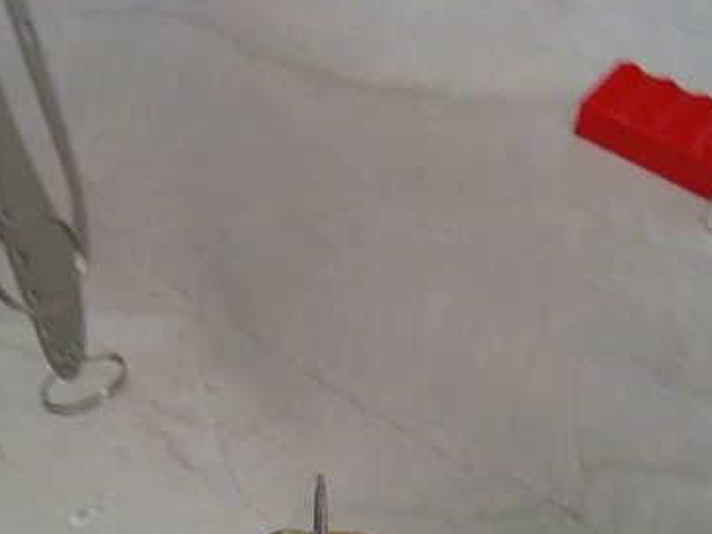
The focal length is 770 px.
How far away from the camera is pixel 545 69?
0.363m

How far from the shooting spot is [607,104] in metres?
0.323

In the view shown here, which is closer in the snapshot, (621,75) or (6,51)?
(621,75)

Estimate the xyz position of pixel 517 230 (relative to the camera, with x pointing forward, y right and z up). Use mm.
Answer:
(309, 64, 14)

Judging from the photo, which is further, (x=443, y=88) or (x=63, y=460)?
(x=443, y=88)

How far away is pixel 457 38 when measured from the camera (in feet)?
1.244

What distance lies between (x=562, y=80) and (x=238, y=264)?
0.173 meters

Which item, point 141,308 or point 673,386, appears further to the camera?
point 141,308

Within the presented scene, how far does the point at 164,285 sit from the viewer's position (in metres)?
0.299

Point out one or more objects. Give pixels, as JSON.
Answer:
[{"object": "keyring", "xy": [6, 154]}]

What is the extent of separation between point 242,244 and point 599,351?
0.142 m

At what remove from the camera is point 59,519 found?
9.62 inches

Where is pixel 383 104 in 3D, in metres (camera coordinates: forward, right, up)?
(0.354, 0.012, 0.074)

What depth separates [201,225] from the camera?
12.44 inches

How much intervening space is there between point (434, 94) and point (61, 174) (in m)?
0.172

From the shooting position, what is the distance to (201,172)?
33.3cm

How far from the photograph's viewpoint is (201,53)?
380 mm

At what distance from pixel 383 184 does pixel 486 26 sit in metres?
0.114
